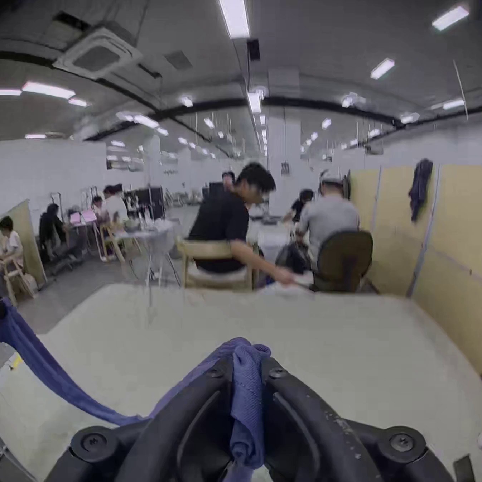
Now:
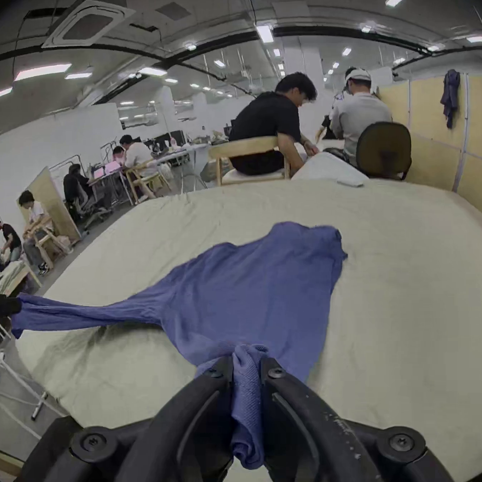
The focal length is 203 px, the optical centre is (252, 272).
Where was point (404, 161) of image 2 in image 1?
[364, 264]
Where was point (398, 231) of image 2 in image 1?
[338, 371]
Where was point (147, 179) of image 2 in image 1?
[119, 239]
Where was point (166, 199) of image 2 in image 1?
[131, 288]
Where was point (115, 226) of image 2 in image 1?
[81, 309]
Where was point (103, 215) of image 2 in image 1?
[72, 263]
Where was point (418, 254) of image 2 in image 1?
[350, 398]
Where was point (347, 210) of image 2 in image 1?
[295, 345]
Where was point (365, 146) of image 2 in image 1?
[327, 252]
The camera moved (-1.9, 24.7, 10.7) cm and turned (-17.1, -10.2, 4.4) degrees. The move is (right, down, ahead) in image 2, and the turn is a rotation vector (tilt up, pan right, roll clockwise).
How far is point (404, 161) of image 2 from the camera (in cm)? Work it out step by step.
In image 1: (364, 264)
Lens distortion: too large to triangulate
Depth by eye ≈ 95.3 cm
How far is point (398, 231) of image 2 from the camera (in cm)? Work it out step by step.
In image 1: (338, 371)
Lens distortion: too large to triangulate
Depth by eye ≈ 49.0 cm
